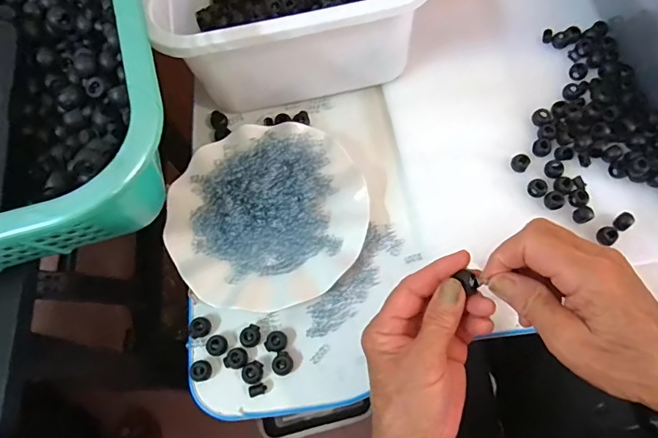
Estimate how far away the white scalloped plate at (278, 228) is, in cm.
40.9
